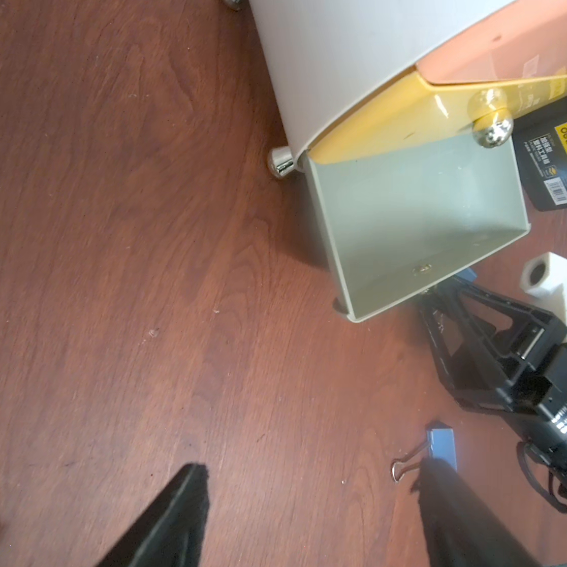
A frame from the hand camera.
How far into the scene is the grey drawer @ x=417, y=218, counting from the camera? Looks like 32 cm.
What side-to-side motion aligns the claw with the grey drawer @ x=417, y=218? Roughly 9 cm to the right.
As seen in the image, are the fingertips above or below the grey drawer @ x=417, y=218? The fingertips appear below the grey drawer @ x=417, y=218 in the image.
